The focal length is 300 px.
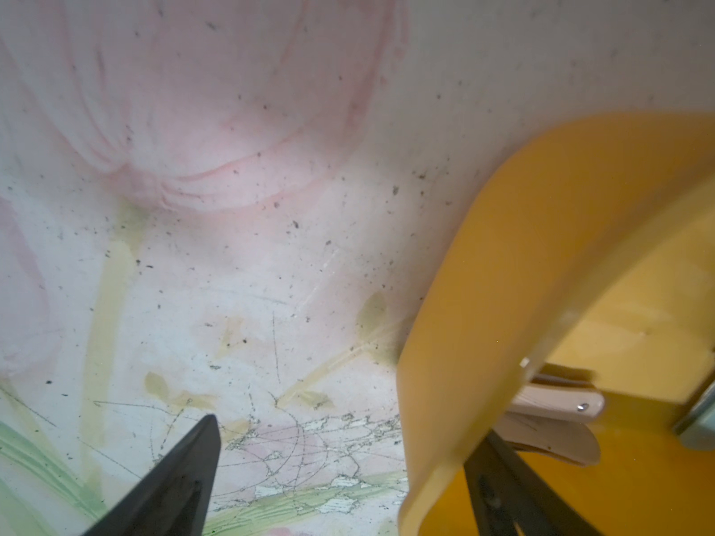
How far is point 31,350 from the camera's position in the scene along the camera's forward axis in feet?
0.424

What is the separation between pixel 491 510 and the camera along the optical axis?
83 mm

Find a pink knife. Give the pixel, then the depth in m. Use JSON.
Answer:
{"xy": [553, 407], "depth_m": 0.155}

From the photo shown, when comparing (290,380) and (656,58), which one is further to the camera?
(290,380)

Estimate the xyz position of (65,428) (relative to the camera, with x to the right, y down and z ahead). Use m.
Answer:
(-0.159, 0.082, 0.157)

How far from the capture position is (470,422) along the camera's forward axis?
0.217 feet

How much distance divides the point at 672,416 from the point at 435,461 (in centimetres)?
19.8

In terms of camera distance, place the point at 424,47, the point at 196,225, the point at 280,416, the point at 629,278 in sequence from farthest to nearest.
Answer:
the point at 280,416 > the point at 629,278 > the point at 196,225 > the point at 424,47

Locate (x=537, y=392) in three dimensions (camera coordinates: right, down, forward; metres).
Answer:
(0.086, 0.056, 0.149)

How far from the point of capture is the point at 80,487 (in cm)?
18.5

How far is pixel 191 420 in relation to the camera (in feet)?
0.528

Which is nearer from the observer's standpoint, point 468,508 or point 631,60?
point 631,60

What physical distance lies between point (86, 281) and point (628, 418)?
282 millimetres

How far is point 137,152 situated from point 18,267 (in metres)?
0.071

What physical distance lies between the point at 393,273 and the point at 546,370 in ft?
0.316

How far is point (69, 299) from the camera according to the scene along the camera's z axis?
0.387 feet

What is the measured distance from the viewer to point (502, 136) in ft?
0.332

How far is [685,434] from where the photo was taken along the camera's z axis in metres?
0.182
